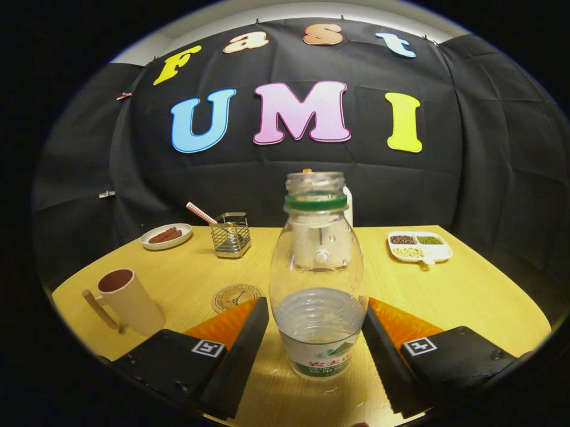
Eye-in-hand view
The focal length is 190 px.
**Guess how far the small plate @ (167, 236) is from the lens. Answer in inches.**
around 23.0 inches

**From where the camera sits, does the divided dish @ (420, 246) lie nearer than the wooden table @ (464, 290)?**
no

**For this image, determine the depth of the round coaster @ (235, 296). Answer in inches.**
around 10.5 inches

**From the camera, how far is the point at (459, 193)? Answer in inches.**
around 22.7 inches

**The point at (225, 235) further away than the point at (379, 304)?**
yes

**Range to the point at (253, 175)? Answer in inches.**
around 26.8 inches

